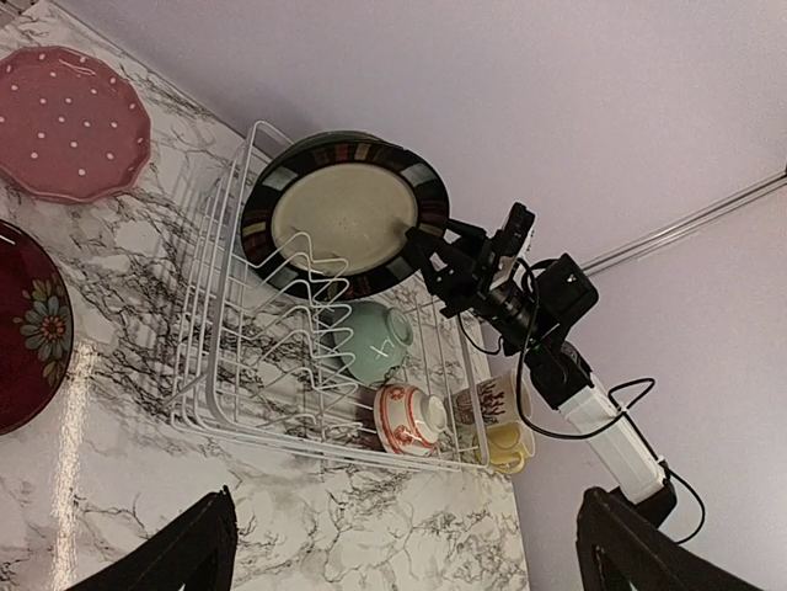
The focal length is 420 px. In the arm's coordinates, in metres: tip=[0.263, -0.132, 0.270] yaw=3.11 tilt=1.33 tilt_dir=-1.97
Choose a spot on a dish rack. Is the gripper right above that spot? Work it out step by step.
Dish rack: pixel (263, 381)
Where the gripper would land: (94, 522)
Gap right in the picture ≈ 0.128 m
Gap up in the picture ≈ 0.186 m
Picture right, in the arm's axes = (cos(yaw), sin(yaw)) = (cos(3.11), sin(3.11)) = (-1.000, 0.032)
Picture up, in the arm's axes = (-sin(yaw), cos(yaw)) = (-0.032, -1.000)
Move = gap right × picture right + gap up × picture up = 0.128 × (-1.000, 0.032) + 0.186 × (-0.032, -1.000) = (-0.134, -0.182) m
Goal = tip + move = (0.263, -0.132) + (-0.134, -0.182) = (0.129, -0.314) m
Length of the move = √((-0.134)² + (-0.182)²) = 0.226 m
Lined up (within 0.02 m)? 0.226 ≥ 0.02, so no
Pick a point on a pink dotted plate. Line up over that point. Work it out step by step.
Pink dotted plate: pixel (75, 122)
Where the gripper would land: (94, 522)
Gap right in the picture ≈ -0.181 m
Gap up in the picture ≈ 0.303 m
Picture right, in the arm's axes = (cos(yaw), sin(yaw)) = (cos(3.11), sin(3.11)) = (-1.000, 0.032)
Picture up, in the arm's axes = (-sin(yaw), cos(yaw)) = (-0.032, -1.000)
Move = gap right × picture right + gap up × picture up = -0.181 × (-1.000, 0.032) + 0.303 × (-0.032, -1.000) = (0.171, -0.309) m
Goal = tip + move = (0.263, -0.132) + (0.171, -0.309) = (0.434, -0.441) m
Length of the move = √(0.171² + (-0.309)²) = 0.353 m
Lined up already (within 0.02 m)? 0.353 ≥ 0.02, so no
